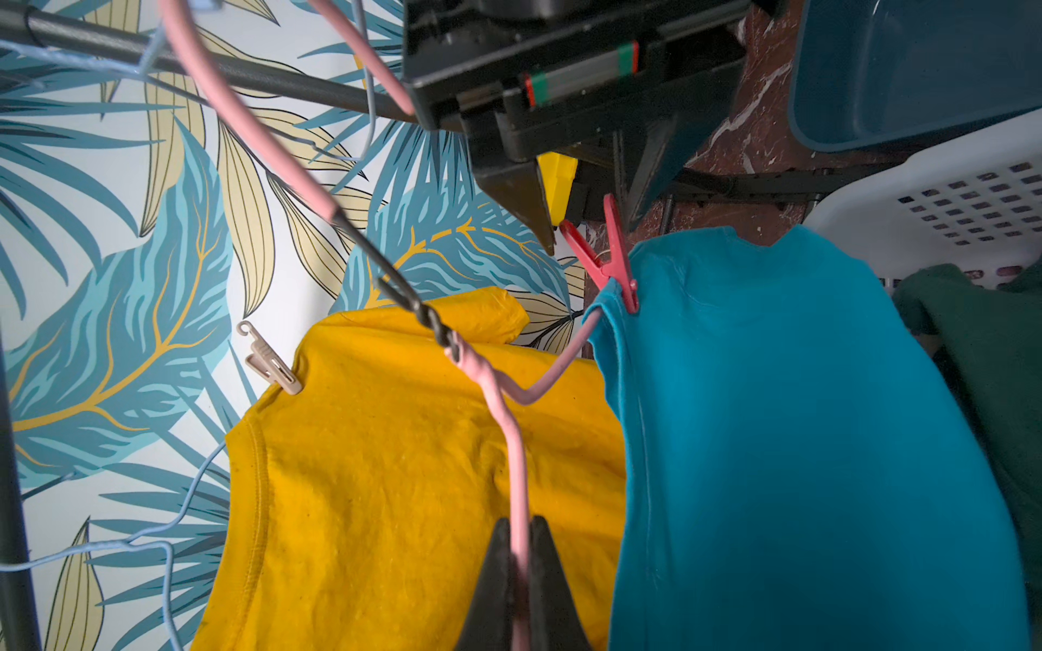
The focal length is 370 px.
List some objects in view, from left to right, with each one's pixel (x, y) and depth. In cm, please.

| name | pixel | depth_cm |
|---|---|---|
| beige clothespin | [263, 359] | 34.5 |
| yellow shirt | [367, 500] | 31.5 |

